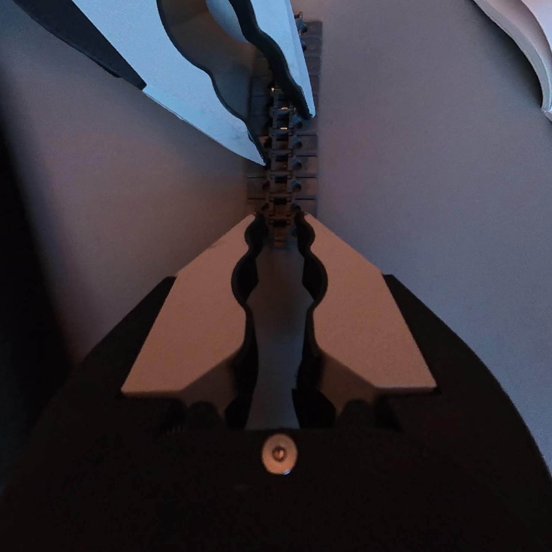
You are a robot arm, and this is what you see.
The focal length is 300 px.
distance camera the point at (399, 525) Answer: approx. 4.7 cm
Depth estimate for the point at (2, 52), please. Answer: approx. 18.4 cm
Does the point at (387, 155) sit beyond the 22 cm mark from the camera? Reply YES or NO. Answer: NO
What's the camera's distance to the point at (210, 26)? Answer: approx. 17.0 cm
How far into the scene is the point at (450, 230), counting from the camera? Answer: approx. 14.9 cm
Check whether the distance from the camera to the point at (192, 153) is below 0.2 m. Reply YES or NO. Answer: YES
